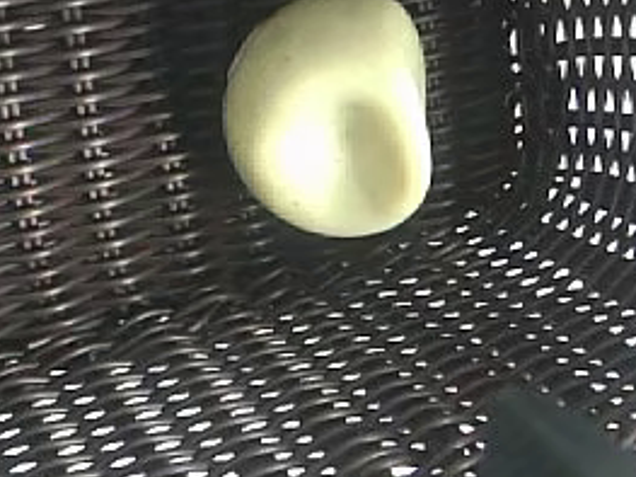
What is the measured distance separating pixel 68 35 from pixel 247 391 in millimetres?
97

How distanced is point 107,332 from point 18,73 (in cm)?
7.1

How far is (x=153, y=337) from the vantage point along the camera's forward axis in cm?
31.8

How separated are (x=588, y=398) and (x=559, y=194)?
8.2cm

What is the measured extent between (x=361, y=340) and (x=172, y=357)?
0.050 m

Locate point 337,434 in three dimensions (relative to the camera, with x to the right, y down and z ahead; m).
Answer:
(0.004, 0.045, 0.293)

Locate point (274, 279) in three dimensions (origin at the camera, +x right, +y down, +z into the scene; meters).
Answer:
(-0.012, 0.011, 0.344)

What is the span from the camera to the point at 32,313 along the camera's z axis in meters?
0.308

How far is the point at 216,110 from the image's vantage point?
32.6cm

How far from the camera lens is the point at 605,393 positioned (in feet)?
1.037

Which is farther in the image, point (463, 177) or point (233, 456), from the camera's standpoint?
point (463, 177)

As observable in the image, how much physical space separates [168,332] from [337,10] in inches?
3.63

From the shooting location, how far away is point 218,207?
33.1 centimetres

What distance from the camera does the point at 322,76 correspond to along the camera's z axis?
0.988 feet

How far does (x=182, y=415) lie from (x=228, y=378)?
0.018 meters

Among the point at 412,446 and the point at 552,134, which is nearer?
the point at 412,446

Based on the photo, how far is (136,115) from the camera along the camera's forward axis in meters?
0.312

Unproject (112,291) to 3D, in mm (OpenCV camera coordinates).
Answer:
(-53, 14, 319)

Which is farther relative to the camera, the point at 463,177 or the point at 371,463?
the point at 463,177

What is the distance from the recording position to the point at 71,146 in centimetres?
30.4

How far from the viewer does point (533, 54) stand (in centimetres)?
36.8
